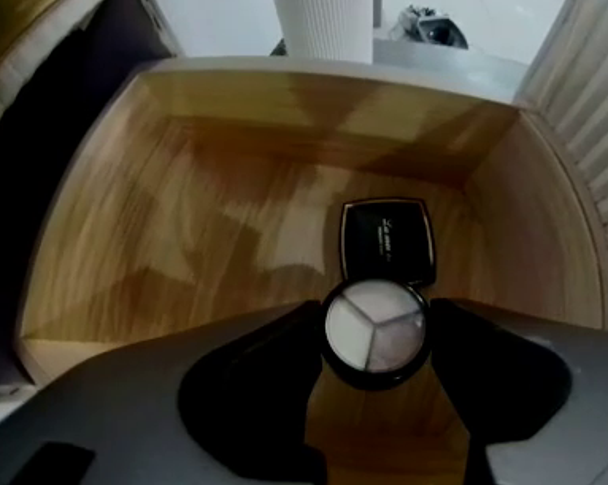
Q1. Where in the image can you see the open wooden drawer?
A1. (208, 208)

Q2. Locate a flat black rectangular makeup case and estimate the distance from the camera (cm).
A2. (386, 238), 17.1cm

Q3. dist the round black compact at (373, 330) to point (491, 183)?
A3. 13.7cm or so.

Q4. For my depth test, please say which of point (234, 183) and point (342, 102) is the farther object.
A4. Point (234, 183) is the more distant one.

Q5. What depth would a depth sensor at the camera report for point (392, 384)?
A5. Somewhere near 9.2cm.

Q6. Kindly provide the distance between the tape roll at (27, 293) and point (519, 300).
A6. I can't tell, because I don't see any tape roll.

